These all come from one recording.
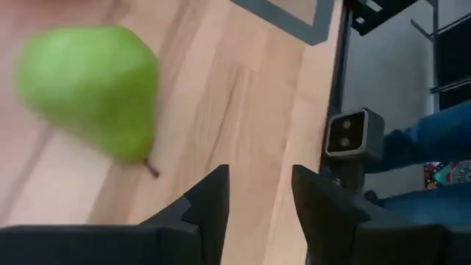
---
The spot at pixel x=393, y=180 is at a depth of 1.386 m.
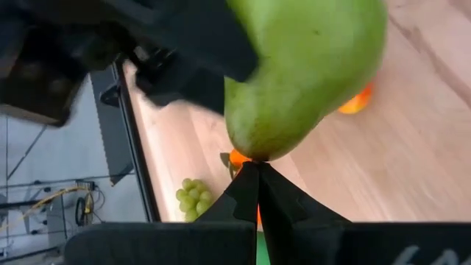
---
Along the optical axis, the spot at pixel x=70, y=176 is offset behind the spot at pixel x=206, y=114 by 2.227 m.
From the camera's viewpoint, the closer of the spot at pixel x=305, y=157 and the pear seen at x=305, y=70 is the pear seen at x=305, y=70.
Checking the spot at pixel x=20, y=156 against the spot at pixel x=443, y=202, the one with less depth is the spot at pixel x=443, y=202.
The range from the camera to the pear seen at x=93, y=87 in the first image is 0.122 m.
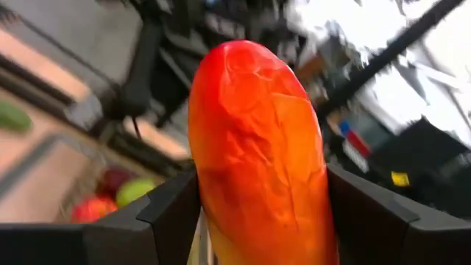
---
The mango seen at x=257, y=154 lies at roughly 0.083 m from the camera.
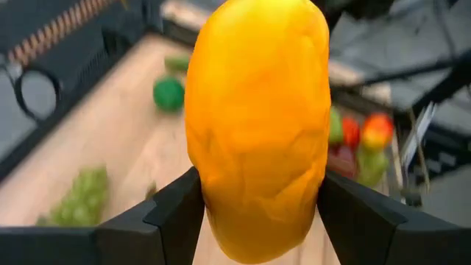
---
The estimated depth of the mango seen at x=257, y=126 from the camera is 0.076 m.
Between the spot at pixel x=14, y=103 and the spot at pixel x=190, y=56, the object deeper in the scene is the spot at pixel x=14, y=103.
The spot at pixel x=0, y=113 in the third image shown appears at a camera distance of 0.412 m.
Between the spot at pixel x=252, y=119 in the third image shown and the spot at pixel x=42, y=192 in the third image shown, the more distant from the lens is the spot at pixel x=42, y=192 in the third image shown.
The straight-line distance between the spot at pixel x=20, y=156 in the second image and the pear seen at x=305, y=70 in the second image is 4.573 m.
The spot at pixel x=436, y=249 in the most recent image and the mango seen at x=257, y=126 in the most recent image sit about 0.051 m from each other.
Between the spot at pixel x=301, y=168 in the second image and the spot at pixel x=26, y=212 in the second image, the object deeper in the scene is the spot at pixel x=26, y=212 in the second image.
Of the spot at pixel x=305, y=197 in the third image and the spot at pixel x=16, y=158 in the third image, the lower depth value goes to the spot at pixel x=305, y=197 in the third image.
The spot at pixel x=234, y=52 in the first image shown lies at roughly 0.237 m from the camera.
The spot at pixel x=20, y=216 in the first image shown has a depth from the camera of 0.148 m.
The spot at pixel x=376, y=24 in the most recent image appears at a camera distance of 2.884 m.
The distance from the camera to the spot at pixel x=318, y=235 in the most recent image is 0.439 m.
